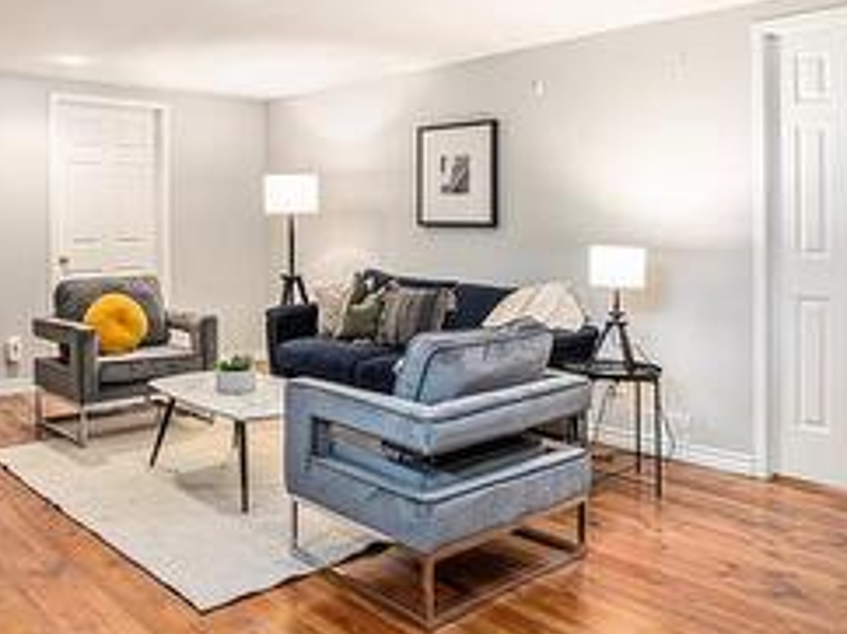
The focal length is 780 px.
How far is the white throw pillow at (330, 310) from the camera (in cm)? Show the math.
Endpoints: (332, 283), (332, 336)
Real span ≈ 36.4 cm
Apparent span = 336 − 283 = 53 px
Depth = focal length × real span / apparent span = 780 × 36.4 / 53 = 535.7 cm
